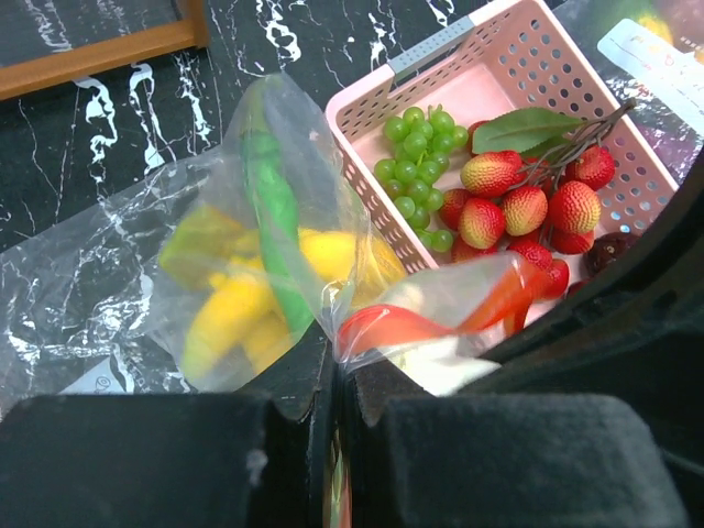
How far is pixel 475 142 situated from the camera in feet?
1.185

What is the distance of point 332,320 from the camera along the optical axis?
123 millimetres

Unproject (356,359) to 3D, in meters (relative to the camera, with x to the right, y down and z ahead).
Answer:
(0.003, 0.021, 0.099)

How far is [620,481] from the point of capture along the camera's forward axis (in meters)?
0.029

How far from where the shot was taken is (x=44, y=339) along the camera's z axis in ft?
1.047

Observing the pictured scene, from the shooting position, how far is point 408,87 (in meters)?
0.346

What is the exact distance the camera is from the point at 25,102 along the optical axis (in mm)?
342

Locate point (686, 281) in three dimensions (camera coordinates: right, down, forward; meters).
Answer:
(0.075, 0.003, 0.093)

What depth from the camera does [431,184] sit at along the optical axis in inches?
13.86

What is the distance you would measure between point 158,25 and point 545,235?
0.378m

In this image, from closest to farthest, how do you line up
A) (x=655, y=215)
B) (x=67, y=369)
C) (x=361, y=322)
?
(x=361, y=322) → (x=67, y=369) → (x=655, y=215)

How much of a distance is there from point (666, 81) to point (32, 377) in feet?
1.845

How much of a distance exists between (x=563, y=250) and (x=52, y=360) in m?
0.419

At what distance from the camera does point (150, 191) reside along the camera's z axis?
13.69 inches

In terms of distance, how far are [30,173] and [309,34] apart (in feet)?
0.865

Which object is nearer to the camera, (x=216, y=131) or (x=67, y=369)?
(x=67, y=369)

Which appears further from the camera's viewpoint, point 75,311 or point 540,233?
point 540,233
